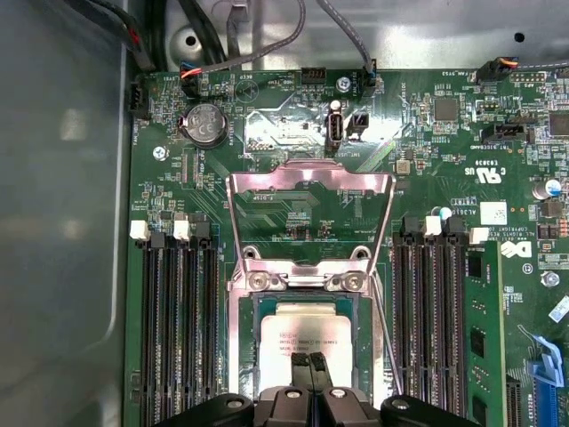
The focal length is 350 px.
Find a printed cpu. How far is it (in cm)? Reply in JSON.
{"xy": [308, 331], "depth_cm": 16.7}
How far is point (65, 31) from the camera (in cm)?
13.4
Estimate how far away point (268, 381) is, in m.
0.165
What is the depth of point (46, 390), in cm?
12.6
